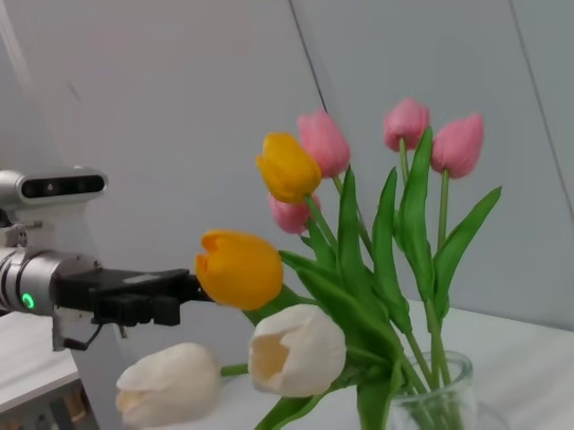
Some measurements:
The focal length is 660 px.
1. What's the camera's distance to the pink bud at [457, 149]? (Unit: inches) Just the number.
16.2
2. open gripper how much for the pink bud at [457, 149]? (Unit: inches) Just the number.
1.2
